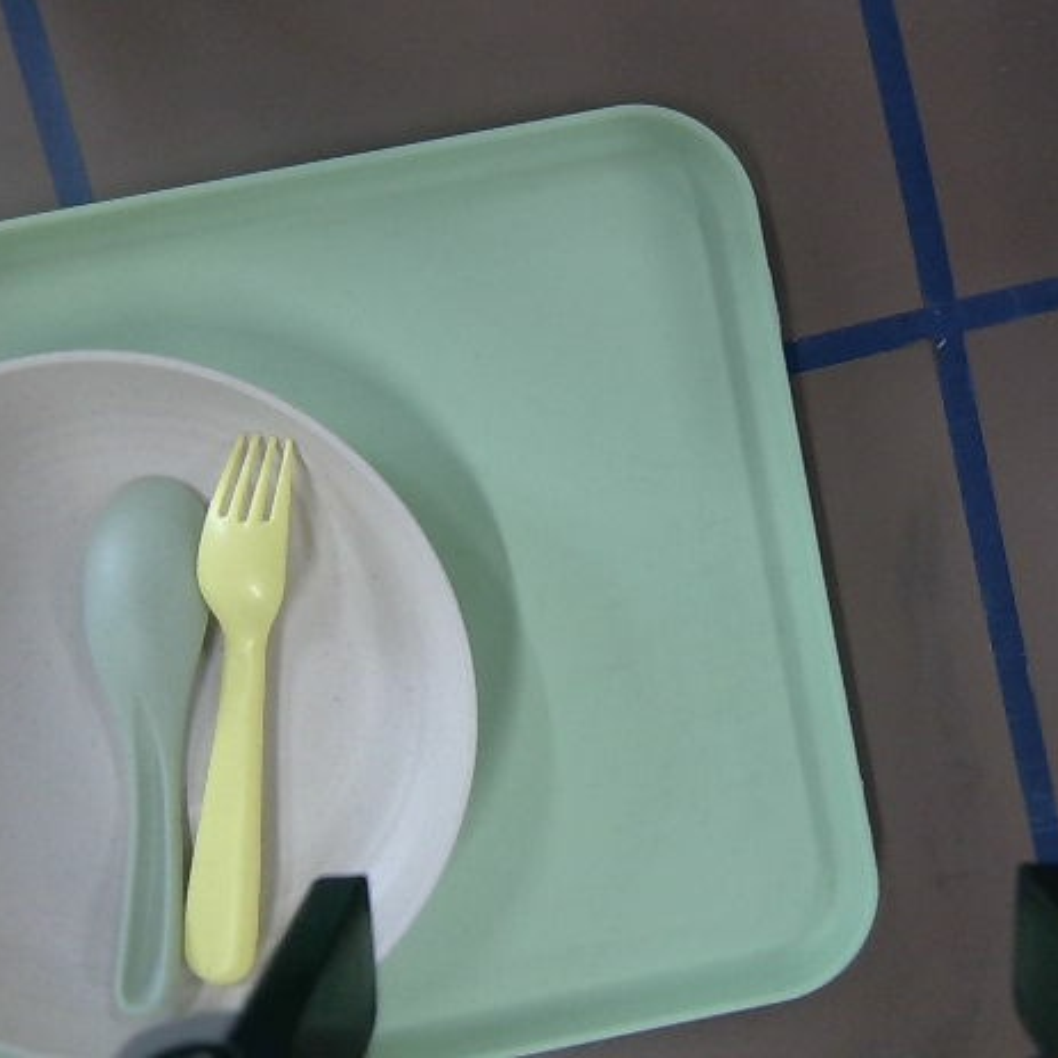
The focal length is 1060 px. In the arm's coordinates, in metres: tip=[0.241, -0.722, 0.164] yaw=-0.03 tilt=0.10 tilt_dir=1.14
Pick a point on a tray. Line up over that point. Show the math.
Tray: pixel (524, 314)
Where the gripper would land: (632, 699)
Gap right in the picture ≈ -0.029 m
Gap up in the picture ≈ 0.115 m
Picture right, in the arm's axes = (cos(yaw), sin(yaw)) = (cos(-0.03), sin(-0.03)) = (1.000, -0.030)
Picture up, in the arm's axes = (-sin(yaw), cos(yaw)) = (0.030, 1.000)
Move = gap right × picture right + gap up × picture up = -0.029 × (1.000, -0.030) + 0.115 × (0.030, 1.000) = (-0.026, 0.116) m
New position = tip + move = (0.241, -0.722) + (-0.026, 0.116) = (0.215, -0.606) m
Length of the move = √((-0.026)² + 0.116²) = 0.119 m
Lined up before the move (within 0.02 m)? 0.119 ≥ 0.02, so no
